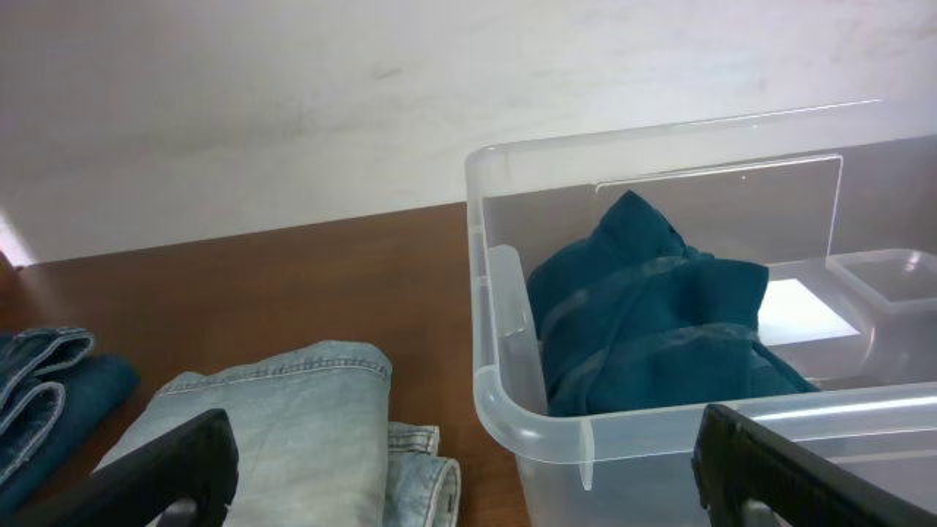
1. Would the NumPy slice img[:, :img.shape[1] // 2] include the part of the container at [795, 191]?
no
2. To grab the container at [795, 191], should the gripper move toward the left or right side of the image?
right
